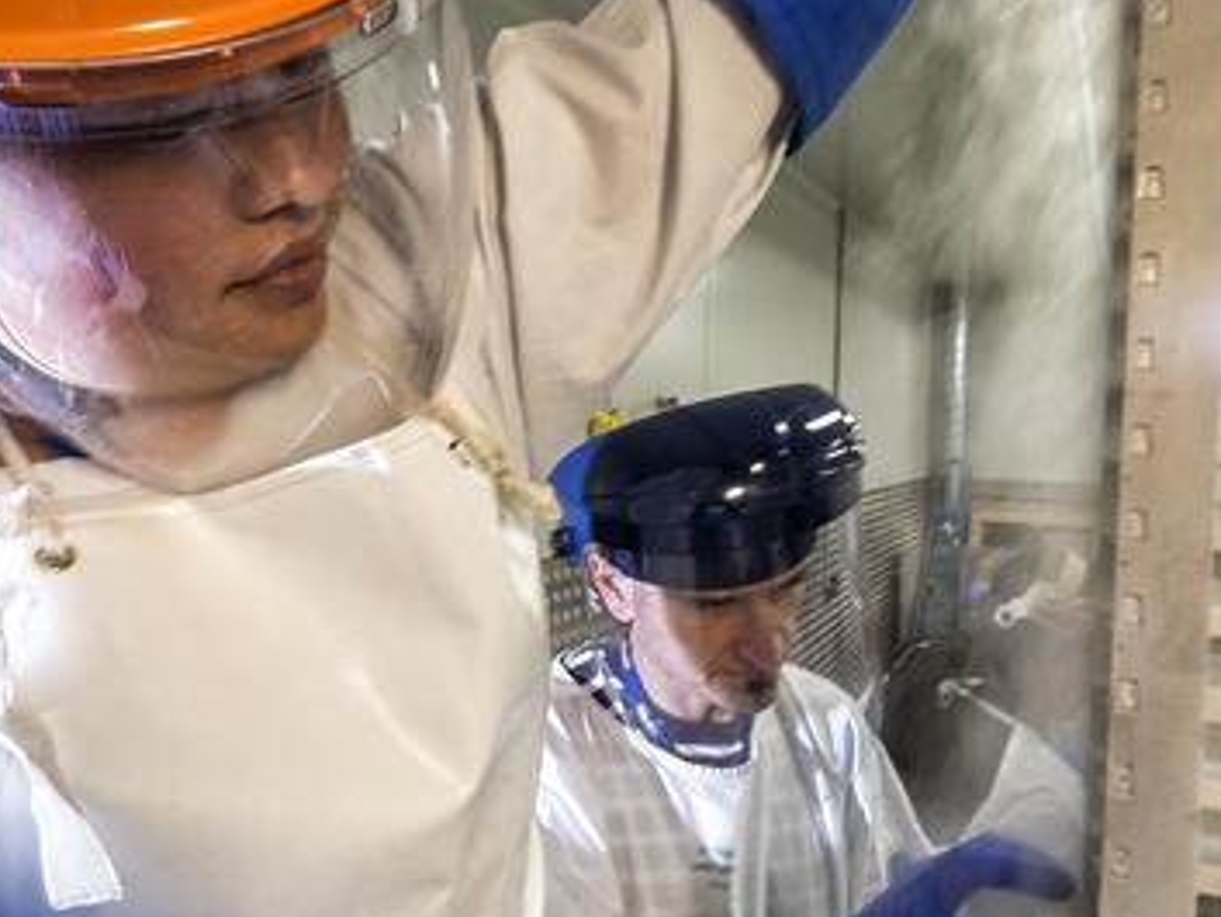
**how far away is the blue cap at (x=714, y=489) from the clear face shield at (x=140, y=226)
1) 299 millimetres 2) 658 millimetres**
2

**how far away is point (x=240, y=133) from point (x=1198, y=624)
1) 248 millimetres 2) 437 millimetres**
2

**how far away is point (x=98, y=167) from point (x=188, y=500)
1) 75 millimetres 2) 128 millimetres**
2

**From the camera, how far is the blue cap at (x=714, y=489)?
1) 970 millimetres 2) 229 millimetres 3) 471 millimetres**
1

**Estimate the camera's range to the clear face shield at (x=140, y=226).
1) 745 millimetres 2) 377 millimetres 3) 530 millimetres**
2

